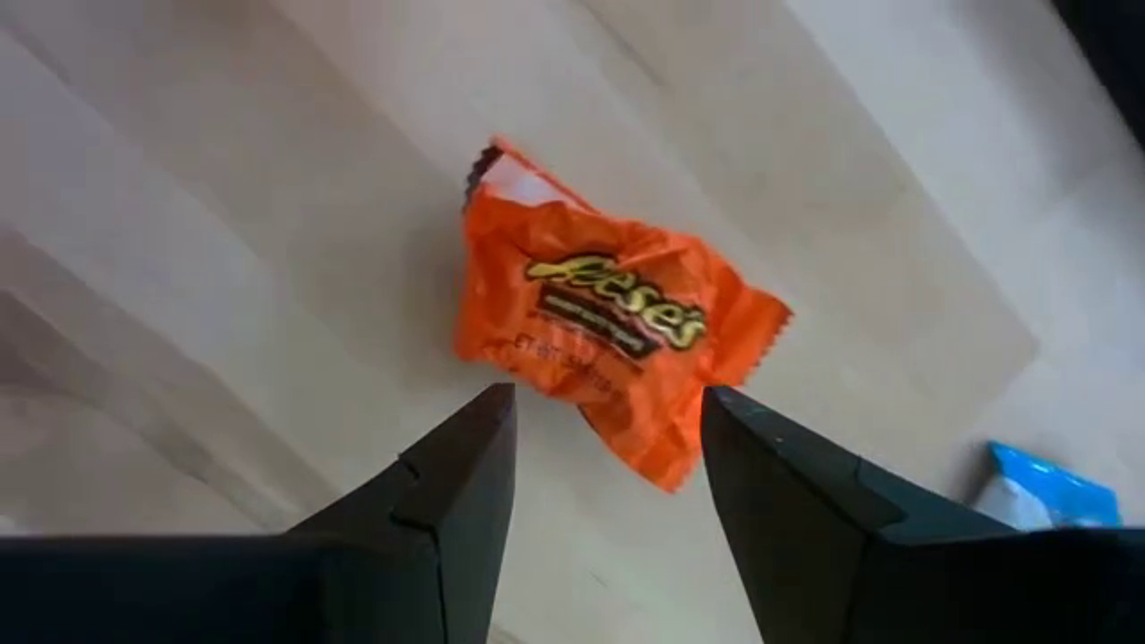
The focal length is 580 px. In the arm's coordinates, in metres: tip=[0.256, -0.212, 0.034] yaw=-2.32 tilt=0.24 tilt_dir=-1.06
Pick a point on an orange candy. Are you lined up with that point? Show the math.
Orange candy: pixel (609, 322)
Spot straight below the gripper: (607, 385)
Error right in the image ~ 0.001 m
Error up in the image ~ 0.014 m
Image right, in the arm's axes = (cos(yaw), sin(yaw)) = (cos(-2.32), sin(-2.32)) = (-0.681, -0.732)
Image up, in the arm's axes = (-sin(yaw), cos(yaw)) = (0.732, -0.681)
Move = error right * image right + error up * image up = 0.001 * (-0.681, -0.732) + 0.014 * (0.732, -0.681) = (0.010, -0.010) m
New position = tip + move = (0.256, -0.212) + (0.010, -0.010) = (0.266, -0.222) m
Distance to move = sqrt(0.010**2 + (-0.010)**2) = 0.014 m
Lined up (within 0.02 m)? 0.014 < 0.02, so yes
